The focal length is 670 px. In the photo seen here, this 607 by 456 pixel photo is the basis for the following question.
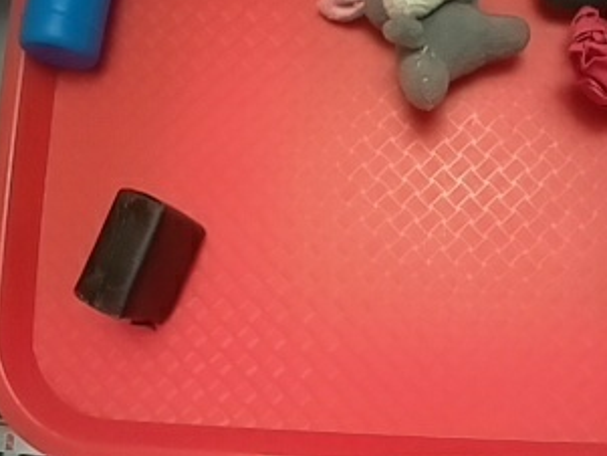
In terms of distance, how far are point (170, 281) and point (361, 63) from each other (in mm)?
130

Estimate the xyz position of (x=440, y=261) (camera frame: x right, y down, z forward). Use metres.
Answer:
(0.060, 0.014, 0.290)

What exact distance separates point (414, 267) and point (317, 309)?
1.84 inches

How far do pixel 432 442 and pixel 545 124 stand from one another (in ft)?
0.492

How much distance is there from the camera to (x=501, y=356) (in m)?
0.278

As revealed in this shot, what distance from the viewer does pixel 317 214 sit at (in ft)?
0.997

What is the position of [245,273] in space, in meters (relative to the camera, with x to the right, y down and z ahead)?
(-0.027, 0.020, 0.305)

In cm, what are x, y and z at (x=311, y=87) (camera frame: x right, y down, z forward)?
(0.3, -6.5, 31.4)

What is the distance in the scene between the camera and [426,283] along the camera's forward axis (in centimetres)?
29.0

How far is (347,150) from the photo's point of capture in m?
0.306

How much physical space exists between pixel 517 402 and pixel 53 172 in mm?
239

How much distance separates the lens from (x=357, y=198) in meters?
0.302

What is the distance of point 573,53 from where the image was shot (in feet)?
0.862

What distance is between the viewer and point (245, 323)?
0.301 meters

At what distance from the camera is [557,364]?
27.3 cm

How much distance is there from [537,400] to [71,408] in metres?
0.208

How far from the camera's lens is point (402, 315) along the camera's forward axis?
11.38 inches

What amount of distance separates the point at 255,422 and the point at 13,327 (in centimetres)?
11.8
